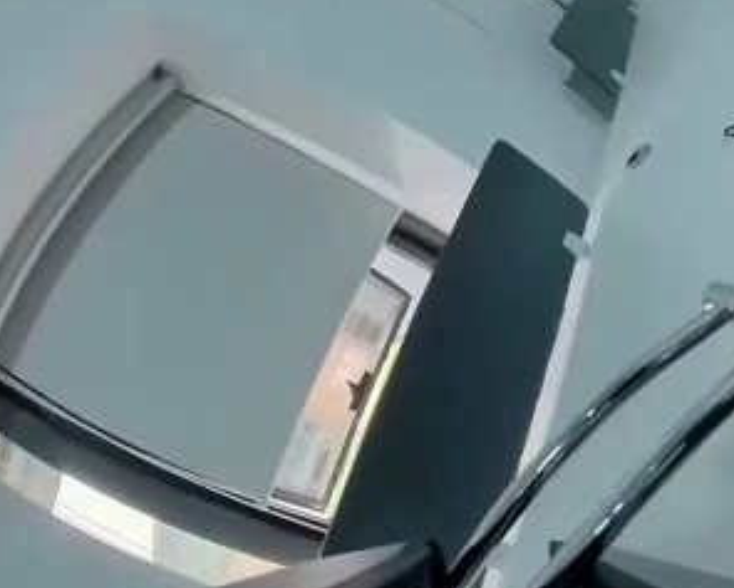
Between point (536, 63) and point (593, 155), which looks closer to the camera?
point (593, 155)

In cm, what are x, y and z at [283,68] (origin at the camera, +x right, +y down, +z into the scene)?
(-18.0, -43.7, 73.1)

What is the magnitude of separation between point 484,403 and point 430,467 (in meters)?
0.12

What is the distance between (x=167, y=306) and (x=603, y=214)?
0.86 meters

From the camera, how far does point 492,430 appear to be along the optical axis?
0.50 meters

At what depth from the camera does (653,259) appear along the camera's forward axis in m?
0.44

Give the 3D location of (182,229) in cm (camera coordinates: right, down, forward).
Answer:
(-37.4, -13.4, 78.5)

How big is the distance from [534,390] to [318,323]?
0.44 meters

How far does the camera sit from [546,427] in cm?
50.5

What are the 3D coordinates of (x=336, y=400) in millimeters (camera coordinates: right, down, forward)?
(-94, 293, 1047)

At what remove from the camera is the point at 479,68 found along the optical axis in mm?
858

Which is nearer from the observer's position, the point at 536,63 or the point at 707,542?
the point at 707,542

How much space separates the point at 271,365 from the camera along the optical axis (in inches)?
28.74

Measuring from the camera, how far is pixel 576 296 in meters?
0.59

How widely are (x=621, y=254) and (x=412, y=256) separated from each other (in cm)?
54.0

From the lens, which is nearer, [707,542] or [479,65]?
[707,542]

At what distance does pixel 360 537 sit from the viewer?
42.1cm

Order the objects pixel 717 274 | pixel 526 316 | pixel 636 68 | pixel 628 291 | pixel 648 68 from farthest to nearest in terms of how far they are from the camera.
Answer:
pixel 636 68 > pixel 648 68 > pixel 526 316 > pixel 628 291 > pixel 717 274

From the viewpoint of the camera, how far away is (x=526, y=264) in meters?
0.59

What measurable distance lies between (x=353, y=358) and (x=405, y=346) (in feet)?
1.96

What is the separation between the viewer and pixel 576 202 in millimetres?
659

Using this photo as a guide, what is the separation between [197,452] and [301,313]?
0.32m

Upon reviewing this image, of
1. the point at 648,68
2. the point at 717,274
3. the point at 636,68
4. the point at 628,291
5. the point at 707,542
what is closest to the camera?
the point at 707,542
